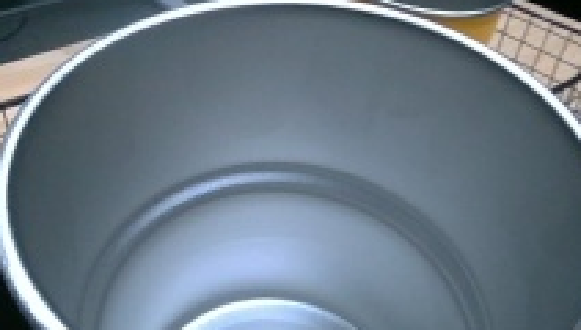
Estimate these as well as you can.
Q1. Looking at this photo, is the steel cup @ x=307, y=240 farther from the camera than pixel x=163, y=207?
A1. yes

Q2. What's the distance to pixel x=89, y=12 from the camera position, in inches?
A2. roughly 74.6 in

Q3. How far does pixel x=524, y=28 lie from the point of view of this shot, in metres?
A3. roughly 0.547 m

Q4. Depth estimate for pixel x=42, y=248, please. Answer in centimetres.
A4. roughly 7.4 cm

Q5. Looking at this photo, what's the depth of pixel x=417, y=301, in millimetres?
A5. roughly 120 mm

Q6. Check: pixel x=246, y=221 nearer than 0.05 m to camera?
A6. no

